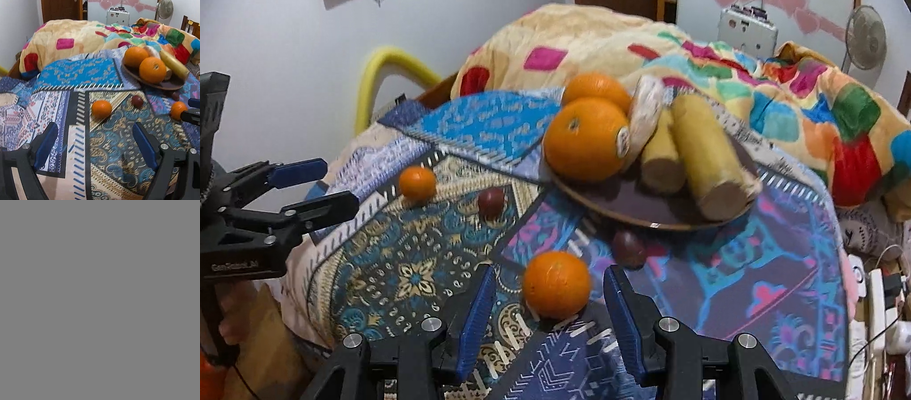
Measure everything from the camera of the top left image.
### What's the camera depth reading for the brown plate at (170, 85)?
24 cm

### which is nearer, the spot at pixel (125, 129) or the crumpled colourful blanket at (86, 38)
The spot at pixel (125, 129)

### From this vantage point, how far off is the spot at pixel (161, 26)?
66 cm

